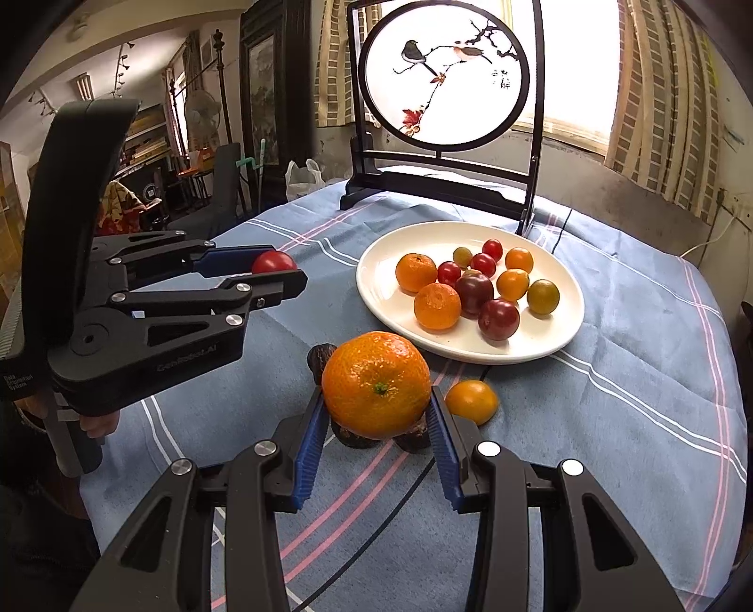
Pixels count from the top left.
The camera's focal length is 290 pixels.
nearest pick (the red tomato at 273,260, the blue cloth):
The red tomato.
width of the tangerine at 375,379:
0.04 metres.
farther from camera (the tangerine at 375,379 vs the white plate):
The white plate.
